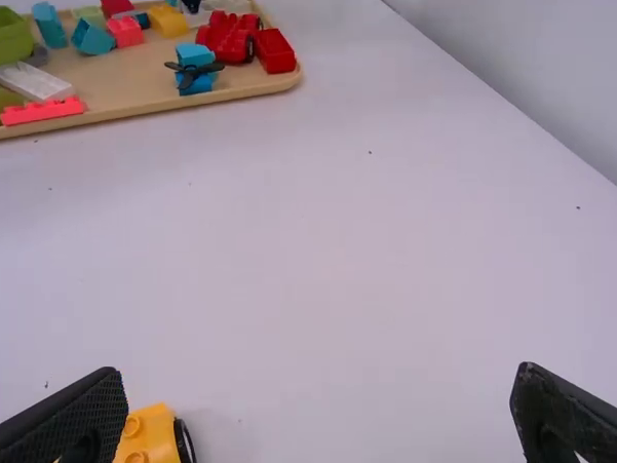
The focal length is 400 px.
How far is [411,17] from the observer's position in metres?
0.582

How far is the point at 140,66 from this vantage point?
0.454 metres

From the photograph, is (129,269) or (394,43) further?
(394,43)

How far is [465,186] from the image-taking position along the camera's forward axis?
0.333m

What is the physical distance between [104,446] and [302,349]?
6.12 inches

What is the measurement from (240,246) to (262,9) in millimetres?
441

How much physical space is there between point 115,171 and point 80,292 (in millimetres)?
120

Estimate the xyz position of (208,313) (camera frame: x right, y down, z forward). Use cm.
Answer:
(-6.2, 5.1, 25.0)

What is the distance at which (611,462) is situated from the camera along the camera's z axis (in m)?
0.062

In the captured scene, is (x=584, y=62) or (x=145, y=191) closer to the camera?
(x=145, y=191)

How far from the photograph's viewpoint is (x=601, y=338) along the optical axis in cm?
24.0

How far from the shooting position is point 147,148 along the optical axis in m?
0.361

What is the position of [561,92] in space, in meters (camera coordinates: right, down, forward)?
(0.248, -0.136, 0.390)

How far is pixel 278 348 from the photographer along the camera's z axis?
23.5cm

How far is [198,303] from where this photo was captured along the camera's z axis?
25.5 cm

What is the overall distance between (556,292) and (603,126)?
7.64 inches

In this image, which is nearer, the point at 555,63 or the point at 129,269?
the point at 129,269

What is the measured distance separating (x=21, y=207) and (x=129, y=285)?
0.413ft

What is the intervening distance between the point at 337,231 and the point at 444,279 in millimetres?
82

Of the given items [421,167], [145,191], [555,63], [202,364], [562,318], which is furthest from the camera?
[555,63]

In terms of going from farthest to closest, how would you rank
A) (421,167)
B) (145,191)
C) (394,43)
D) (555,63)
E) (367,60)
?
1. (394,43)
2. (367,60)
3. (555,63)
4. (421,167)
5. (145,191)

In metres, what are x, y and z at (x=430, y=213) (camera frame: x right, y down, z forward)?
(0.095, -0.014, 0.311)

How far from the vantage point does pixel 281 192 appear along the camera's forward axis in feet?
1.063
